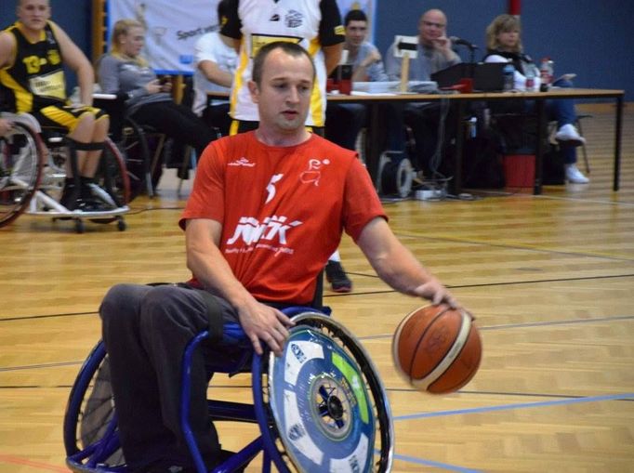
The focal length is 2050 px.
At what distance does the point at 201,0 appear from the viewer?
20411 mm

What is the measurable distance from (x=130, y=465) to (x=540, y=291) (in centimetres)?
466

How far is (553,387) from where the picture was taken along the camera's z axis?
6.32 metres

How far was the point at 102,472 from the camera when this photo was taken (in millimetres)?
4395

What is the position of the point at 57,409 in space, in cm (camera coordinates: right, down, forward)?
(-74, 49, 582)

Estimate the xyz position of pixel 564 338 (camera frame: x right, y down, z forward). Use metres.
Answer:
(0.89, 0.37, 7.37)

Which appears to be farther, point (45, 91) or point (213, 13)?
point (213, 13)

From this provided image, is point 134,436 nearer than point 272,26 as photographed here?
Yes

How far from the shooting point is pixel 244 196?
15.4 feet

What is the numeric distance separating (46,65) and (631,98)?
19998 mm

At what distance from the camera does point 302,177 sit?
4.70 metres

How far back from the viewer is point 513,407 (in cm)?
595

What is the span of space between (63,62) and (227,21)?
12.3 ft

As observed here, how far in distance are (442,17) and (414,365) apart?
10.7 meters

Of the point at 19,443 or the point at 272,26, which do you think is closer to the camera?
the point at 19,443

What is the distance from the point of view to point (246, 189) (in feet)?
15.4

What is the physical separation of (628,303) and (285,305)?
13.3 feet

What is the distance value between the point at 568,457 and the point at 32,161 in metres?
6.16

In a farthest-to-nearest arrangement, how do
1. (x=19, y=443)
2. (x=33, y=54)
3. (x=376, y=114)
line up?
(x=376, y=114), (x=33, y=54), (x=19, y=443)

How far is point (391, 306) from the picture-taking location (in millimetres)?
8252

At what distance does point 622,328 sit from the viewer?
7662 mm

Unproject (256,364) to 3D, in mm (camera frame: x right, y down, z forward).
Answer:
(-121, 256, 4087)

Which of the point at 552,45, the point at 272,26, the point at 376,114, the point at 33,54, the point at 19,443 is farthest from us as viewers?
the point at 552,45
